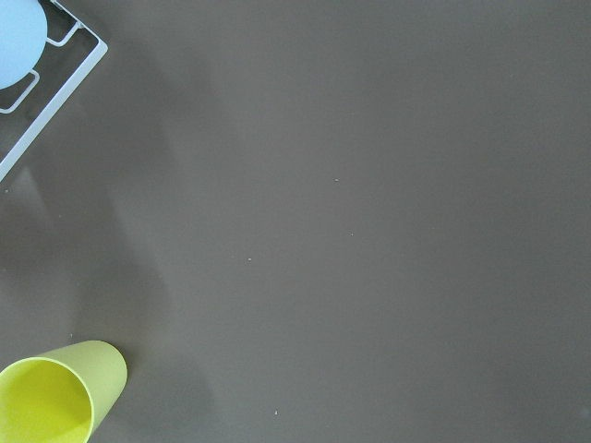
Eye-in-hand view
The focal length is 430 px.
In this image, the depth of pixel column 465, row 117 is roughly 36.4 centimetres.
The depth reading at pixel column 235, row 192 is 36.6 centimetres.
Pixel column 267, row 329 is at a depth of 36.6 centimetres.
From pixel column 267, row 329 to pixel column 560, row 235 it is 26.1 centimetres.
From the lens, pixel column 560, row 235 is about 36.3 centimetres away.
